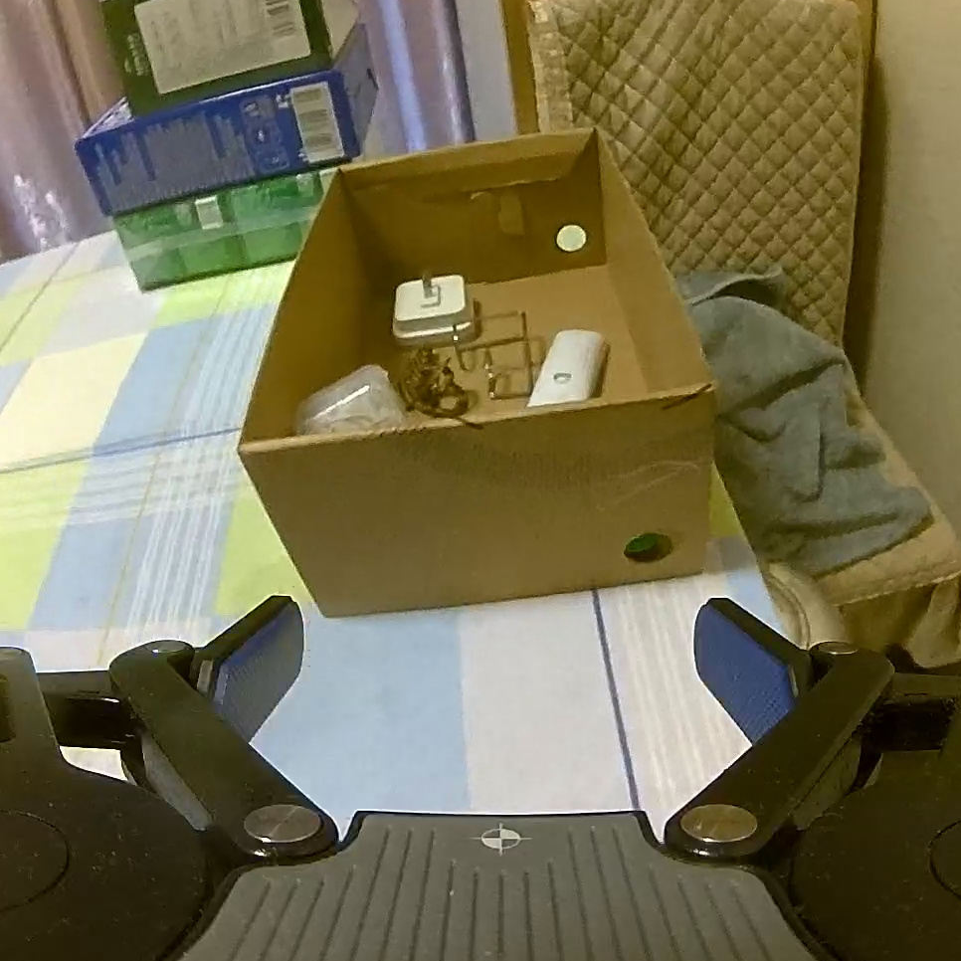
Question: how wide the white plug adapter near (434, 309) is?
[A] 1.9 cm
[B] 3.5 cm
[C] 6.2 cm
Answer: C

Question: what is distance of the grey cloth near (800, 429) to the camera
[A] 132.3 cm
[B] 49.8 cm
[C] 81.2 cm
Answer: C

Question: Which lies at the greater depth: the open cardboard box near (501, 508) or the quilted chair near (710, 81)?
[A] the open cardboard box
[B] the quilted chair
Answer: B

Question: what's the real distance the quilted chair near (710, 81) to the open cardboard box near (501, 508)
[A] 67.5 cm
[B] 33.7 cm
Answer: A

